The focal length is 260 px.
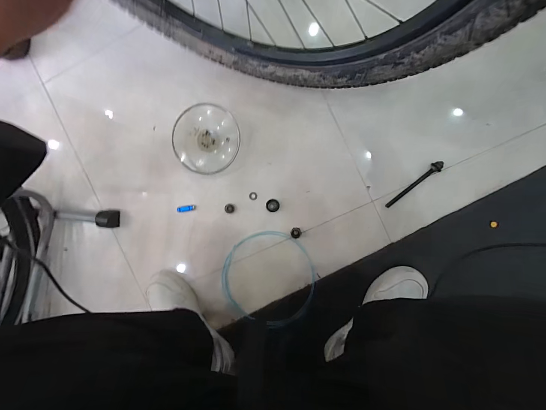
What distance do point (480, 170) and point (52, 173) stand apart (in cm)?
101.8

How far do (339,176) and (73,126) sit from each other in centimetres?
67.0

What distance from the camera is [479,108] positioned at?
0.549 metres

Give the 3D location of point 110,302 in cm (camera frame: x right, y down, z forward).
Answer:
(-41.2, 24.6, 65.1)

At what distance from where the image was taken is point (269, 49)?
492mm

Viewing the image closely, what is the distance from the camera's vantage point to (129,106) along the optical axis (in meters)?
0.635

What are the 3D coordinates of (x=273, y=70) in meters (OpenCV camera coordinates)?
(0.000, -0.274, 0.525)

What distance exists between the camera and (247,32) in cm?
47.5

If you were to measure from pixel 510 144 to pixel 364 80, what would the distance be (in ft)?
1.174

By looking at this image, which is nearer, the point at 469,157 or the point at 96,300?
the point at 469,157

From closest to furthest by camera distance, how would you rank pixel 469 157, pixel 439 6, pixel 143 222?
pixel 439 6 < pixel 469 157 < pixel 143 222

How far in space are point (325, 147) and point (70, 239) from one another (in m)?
0.681

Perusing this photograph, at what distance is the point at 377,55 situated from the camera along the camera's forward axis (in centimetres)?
38.6

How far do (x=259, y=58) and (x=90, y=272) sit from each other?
0.656 meters

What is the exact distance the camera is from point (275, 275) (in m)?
0.606

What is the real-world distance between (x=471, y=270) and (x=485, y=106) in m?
0.366

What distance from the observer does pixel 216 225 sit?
2.010ft

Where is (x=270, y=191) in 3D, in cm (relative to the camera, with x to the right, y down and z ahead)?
(-0.6, -3.1, 59.7)

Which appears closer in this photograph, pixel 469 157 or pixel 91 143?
pixel 469 157

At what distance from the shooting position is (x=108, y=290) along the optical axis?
0.653 meters

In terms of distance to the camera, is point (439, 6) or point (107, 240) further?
point (107, 240)

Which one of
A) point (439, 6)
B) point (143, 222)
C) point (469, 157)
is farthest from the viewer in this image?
point (143, 222)

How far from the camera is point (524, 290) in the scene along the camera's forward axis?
0.331 m
